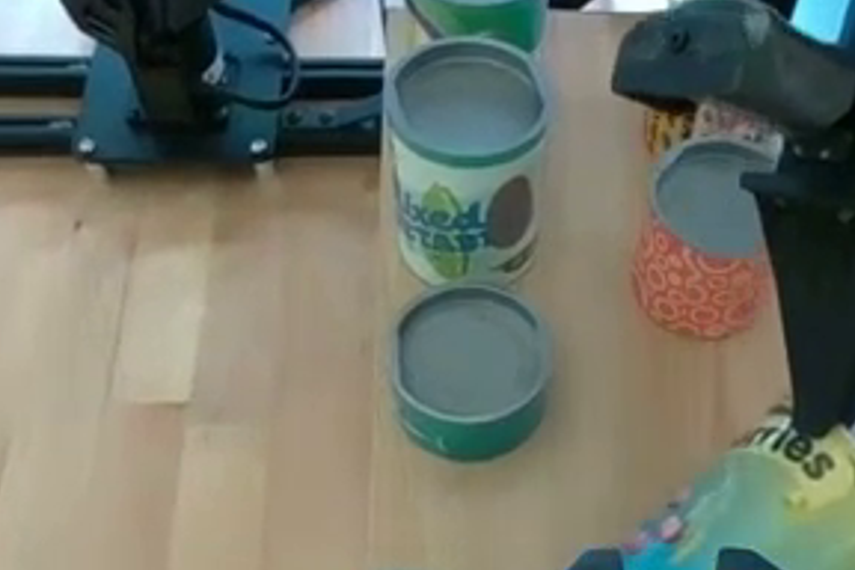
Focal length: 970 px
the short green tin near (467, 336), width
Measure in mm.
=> Roughly 61 mm
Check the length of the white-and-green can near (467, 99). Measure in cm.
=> Roughly 9.5 cm
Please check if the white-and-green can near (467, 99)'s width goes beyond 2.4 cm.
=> Yes
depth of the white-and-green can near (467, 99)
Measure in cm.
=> Roughly 37.2 cm
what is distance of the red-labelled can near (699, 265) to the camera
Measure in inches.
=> Roughly 15.2 in
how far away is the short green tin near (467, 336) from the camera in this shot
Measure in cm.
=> Roughly 38.1 cm
